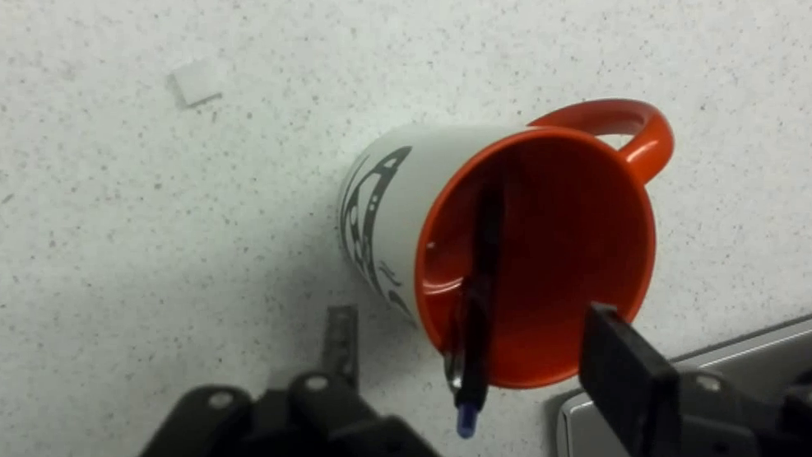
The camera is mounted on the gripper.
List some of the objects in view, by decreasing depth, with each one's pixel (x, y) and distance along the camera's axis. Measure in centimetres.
1. small white square: [197, 81], 23.4 cm
2. white and orange mug: [579, 230], 21.7 cm

